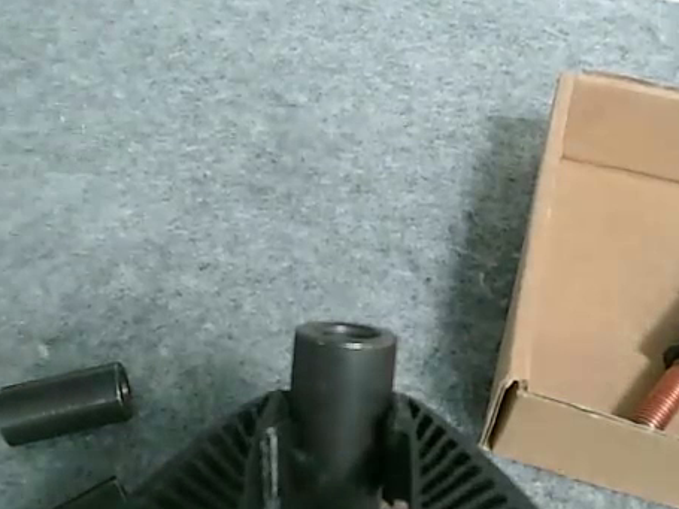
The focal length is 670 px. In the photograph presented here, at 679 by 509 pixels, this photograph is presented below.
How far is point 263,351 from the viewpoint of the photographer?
0.715 feet

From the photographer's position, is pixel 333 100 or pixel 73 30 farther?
pixel 73 30

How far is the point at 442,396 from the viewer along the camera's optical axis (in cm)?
20.8

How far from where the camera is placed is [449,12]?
0.370m

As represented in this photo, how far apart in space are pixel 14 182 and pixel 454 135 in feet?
0.592

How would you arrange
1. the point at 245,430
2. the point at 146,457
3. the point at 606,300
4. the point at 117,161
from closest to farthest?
1. the point at 245,430
2. the point at 146,457
3. the point at 606,300
4. the point at 117,161

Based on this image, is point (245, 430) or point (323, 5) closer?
point (245, 430)

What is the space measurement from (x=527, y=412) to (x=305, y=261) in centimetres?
10.3

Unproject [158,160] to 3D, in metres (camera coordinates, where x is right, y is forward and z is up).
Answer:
(-0.073, 0.281, 0.038)

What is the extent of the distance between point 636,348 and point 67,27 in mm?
302

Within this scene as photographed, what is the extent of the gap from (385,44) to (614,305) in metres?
0.183

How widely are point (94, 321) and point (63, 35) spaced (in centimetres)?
18.2

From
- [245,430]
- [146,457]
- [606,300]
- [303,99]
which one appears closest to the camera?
[245,430]

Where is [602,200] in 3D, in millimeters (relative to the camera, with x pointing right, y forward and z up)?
(107, 271, 22)

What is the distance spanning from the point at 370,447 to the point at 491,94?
0.777 ft

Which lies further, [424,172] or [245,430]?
[424,172]

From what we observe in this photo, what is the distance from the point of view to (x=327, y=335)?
0.124 m

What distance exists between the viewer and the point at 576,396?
0.210 metres

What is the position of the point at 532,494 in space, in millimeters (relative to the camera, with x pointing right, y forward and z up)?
(55, 188, -69)

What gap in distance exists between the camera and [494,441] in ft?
0.619

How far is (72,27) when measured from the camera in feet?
1.139

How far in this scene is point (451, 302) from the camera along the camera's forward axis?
0.234 m

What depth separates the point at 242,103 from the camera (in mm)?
309
